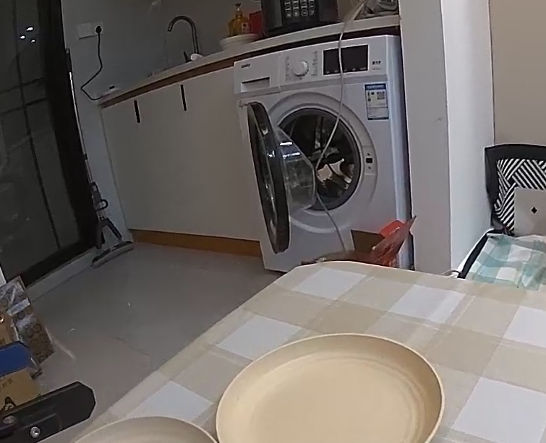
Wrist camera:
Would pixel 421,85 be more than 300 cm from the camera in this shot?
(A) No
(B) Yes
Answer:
(A) No
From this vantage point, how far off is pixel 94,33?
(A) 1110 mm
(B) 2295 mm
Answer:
(B) 2295 mm
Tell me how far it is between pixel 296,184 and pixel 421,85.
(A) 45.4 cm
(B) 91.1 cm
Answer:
(A) 45.4 cm
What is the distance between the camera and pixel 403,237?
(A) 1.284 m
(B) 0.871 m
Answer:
(A) 1.284 m
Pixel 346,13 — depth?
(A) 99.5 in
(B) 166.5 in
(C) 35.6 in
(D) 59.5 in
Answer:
(D) 59.5 in
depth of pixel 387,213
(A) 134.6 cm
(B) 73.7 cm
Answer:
(A) 134.6 cm
